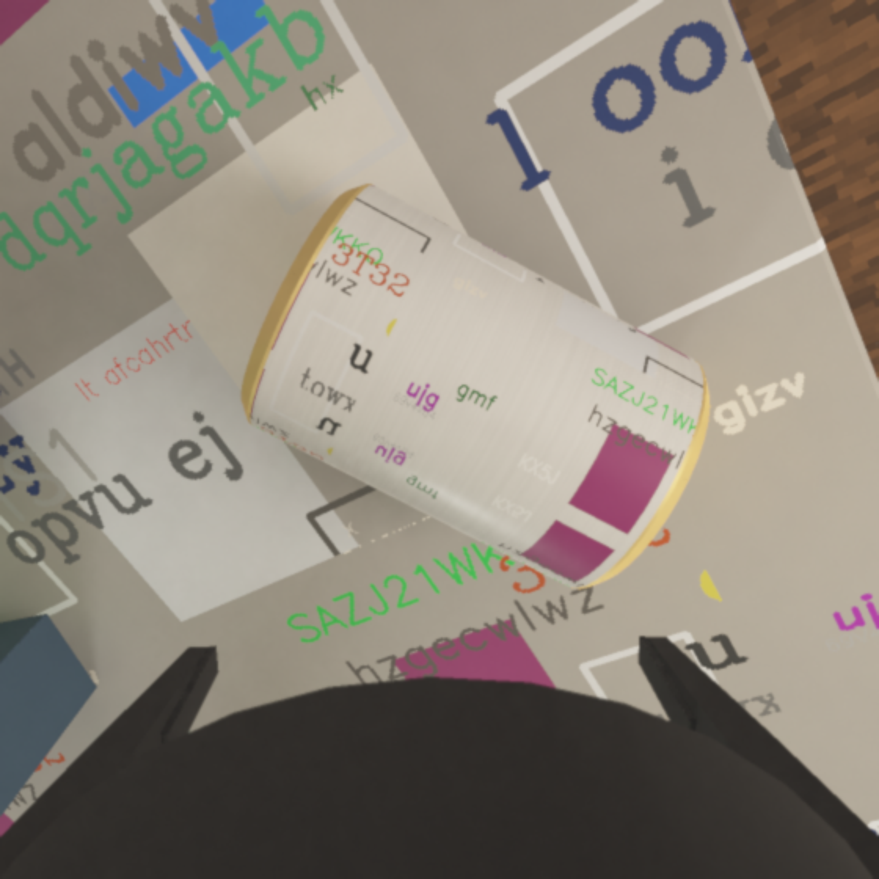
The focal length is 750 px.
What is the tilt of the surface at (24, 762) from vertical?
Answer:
Roughly 0°
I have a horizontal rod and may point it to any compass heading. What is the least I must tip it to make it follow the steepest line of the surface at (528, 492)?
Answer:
Roughly 1°
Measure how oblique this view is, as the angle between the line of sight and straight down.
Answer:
Roughly 29°
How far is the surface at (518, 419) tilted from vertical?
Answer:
Roughly 68°
